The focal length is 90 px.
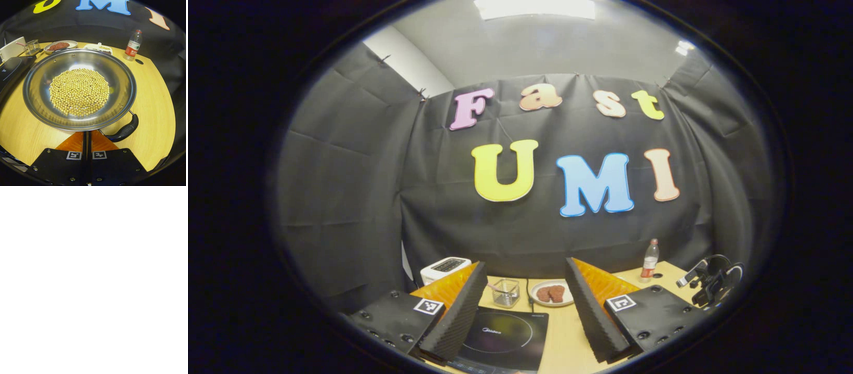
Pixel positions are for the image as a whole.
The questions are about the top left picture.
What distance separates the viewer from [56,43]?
0.419 metres

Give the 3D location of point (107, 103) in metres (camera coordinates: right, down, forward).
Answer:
(0.033, 0.028, 0.191)

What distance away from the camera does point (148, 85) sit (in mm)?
290

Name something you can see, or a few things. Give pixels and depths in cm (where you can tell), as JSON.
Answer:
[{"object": "water bottle", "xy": [133, 45]}, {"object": "wire basket", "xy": [32, 46]}, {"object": "white toaster", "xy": [11, 50]}, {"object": "wide steel pot", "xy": [36, 85], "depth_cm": 16.8}, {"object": "black induction cooktop", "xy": [3, 77]}, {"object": "white dish", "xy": [98, 47], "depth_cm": 42.2}]

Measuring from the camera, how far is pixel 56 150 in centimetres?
5.9

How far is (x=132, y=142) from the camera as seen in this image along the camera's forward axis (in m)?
0.154

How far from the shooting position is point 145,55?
45.9 centimetres

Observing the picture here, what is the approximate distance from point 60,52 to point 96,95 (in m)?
0.177

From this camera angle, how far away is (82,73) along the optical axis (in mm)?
236

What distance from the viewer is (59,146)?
0.074 meters

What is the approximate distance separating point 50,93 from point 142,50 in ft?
2.039

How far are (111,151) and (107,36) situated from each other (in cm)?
61.0

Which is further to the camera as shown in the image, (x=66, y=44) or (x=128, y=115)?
(x=66, y=44)

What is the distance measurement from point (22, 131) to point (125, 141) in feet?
0.857

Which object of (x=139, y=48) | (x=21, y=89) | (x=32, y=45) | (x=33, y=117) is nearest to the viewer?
(x=33, y=117)

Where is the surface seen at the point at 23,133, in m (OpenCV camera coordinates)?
(-0.177, 0.118, 0.131)

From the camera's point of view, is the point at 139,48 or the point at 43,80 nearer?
the point at 43,80

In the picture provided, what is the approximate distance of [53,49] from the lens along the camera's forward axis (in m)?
0.365
